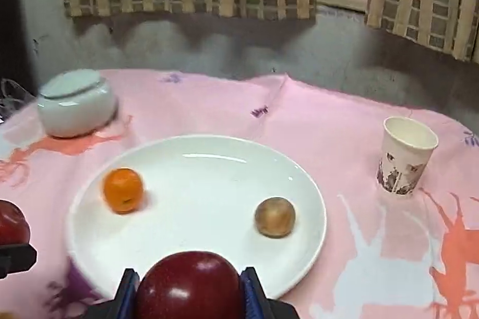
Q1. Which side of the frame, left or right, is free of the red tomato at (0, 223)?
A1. right

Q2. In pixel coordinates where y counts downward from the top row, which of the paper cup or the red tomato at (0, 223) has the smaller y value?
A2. the paper cup

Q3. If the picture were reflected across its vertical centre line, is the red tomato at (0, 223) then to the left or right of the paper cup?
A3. right

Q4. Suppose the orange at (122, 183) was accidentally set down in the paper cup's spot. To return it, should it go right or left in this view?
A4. left

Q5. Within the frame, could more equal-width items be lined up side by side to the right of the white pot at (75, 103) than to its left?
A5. yes

